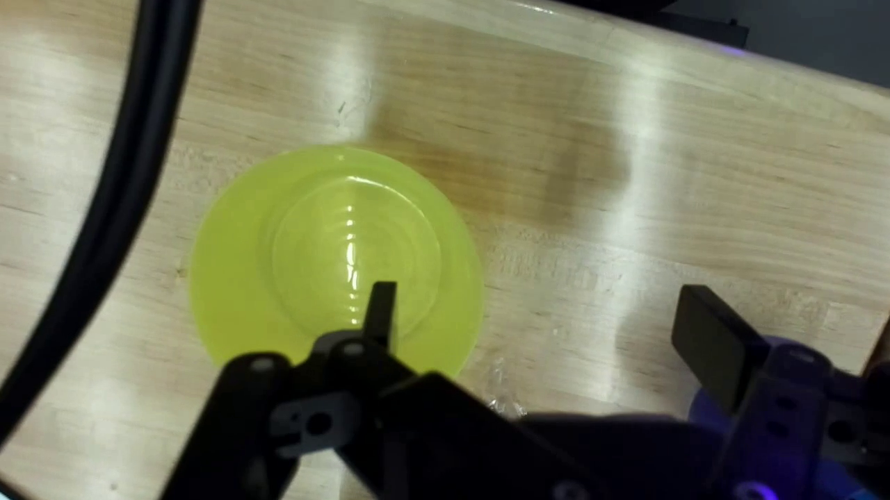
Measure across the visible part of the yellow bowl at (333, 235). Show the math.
True size ≈ 12.5 cm
Opposite edges: (191, 252), (480, 265)
Apparent size = √((480 − 191)² + (265 − 252)²) = 289 px
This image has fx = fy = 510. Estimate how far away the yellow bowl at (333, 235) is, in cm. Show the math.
Depth = focal length × true size ÷ apparent size = 510 × 12.5 ÷ 289 = 22.1 cm
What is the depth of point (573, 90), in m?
0.227
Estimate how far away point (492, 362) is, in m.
0.260
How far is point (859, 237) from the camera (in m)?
0.240
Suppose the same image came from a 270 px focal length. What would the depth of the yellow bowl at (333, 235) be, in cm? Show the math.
Depth = focal length × true size ÷ apparent size = 270 × 12.5 ÷ 289 = 11.7 cm
